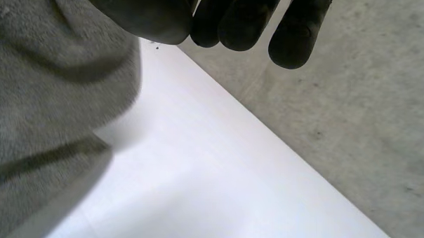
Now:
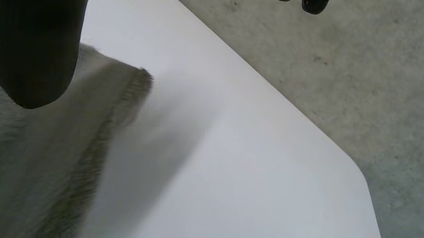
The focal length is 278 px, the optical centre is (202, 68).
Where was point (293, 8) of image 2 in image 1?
[375, 141]
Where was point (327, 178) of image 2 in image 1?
out of view
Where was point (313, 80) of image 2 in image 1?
[408, 212]
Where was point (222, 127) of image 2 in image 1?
out of view
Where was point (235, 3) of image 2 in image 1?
[318, 133]
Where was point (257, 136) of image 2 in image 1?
out of view
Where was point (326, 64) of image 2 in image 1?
[419, 196]
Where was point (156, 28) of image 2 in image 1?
[257, 159]
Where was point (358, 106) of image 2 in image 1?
out of view
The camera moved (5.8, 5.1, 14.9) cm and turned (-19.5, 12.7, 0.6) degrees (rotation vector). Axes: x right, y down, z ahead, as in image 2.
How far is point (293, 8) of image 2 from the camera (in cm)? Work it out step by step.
Match in image 1: (375, 141)
Lens distortion: small
Corrected for the turn = (375, 141) rotated by (19.5, -12.7, -0.6) degrees = (295, 41)
Parallax in y = 41 - 8 = 33 px
Pixels from centre = 41 - 68 = -27 px
Depth = (focal length * move down - pixels from centre * move ahead) / parallax = (278 * 5.1 - (-27) * 14.9) / 33 = (1417.8 - (-402.3)) / 33 = 1820.1 / 33 = 55.2 cm
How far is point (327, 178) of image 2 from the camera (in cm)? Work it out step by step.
Match in image 1: out of view, so can't triangulate
Estimated depth: about 45.0 cm
